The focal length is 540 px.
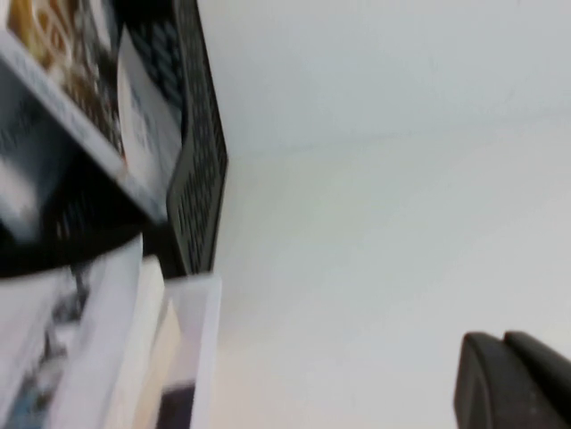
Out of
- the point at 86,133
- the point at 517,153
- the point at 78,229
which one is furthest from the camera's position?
the point at 517,153

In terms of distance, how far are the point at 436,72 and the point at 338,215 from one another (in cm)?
20.0

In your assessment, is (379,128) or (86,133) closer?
(86,133)

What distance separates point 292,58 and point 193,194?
0.216m

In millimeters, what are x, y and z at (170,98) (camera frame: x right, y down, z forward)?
(-119, -135, 573)

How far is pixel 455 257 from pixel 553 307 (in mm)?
80

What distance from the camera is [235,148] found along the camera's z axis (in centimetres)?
61.5

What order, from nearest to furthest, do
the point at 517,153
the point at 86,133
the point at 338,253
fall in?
the point at 86,133 → the point at 338,253 → the point at 517,153

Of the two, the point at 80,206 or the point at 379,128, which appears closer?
the point at 80,206

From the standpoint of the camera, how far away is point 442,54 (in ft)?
1.838

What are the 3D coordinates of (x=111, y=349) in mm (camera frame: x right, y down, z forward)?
(-86, 61, 271)

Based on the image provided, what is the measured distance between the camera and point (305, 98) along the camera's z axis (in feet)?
1.917

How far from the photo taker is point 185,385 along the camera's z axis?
302mm

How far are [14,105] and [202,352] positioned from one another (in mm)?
233

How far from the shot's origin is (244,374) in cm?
36.5

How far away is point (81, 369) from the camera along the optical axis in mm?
267

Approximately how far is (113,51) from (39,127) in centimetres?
9.7

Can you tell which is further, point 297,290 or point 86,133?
point 297,290

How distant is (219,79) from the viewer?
571 mm

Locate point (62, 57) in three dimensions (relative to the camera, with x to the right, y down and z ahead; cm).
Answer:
(-14.7, -11.2, 36.3)

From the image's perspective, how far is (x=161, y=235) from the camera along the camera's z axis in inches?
13.94

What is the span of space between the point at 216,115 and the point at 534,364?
50.8cm

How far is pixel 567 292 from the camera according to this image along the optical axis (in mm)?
385
